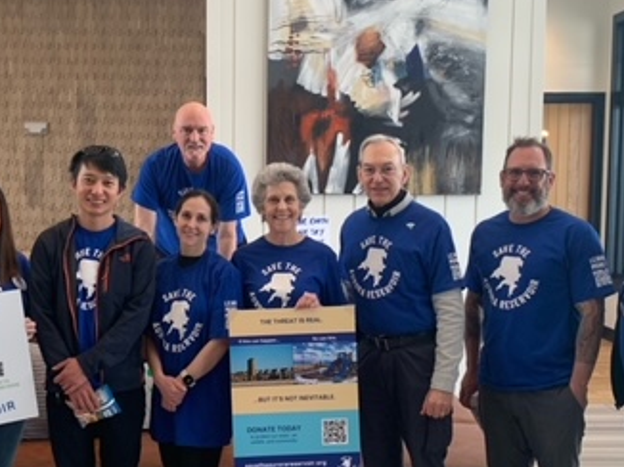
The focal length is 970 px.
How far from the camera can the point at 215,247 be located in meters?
3.33

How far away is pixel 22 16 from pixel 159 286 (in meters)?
7.61

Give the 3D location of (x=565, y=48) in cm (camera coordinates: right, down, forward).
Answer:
(249, -182, 972)

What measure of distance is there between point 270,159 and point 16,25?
482 centimetres

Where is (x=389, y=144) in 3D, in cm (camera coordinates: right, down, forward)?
(26, -29, 324)

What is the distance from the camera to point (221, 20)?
6323 millimetres

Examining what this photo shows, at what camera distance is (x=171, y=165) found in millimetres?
4207

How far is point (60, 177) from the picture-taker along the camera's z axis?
33.0 feet

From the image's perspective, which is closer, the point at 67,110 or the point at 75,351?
the point at 75,351

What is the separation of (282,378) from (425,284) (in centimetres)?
56

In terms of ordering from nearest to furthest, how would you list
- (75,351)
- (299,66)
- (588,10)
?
(75,351) < (299,66) < (588,10)

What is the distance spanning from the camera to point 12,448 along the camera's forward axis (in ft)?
10.4

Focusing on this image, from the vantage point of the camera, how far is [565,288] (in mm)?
3120

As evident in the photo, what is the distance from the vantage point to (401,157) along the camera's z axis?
3224mm

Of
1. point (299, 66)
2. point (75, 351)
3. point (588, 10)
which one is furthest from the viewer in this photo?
point (588, 10)

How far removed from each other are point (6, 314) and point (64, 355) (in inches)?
9.3

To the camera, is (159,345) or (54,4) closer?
(159,345)

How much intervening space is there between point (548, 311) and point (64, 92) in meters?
7.88

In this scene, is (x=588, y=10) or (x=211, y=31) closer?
(x=211, y=31)

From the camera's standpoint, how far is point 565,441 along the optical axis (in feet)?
10.3

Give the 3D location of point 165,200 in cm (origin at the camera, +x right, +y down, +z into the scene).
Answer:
(-65, -15, 424)

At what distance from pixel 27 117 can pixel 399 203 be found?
758 centimetres

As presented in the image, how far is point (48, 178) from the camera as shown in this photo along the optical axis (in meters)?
10.1
